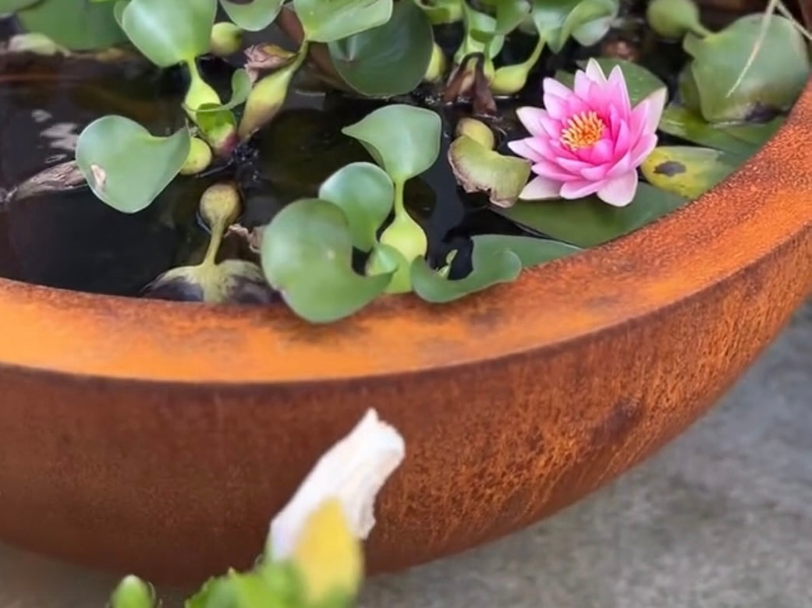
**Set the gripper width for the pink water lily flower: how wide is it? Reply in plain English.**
Measured across, the pink water lily flower comes to 8.3 centimetres.

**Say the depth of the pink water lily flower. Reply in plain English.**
The estimated depth of the pink water lily flower from the camera is 106.5 centimetres.

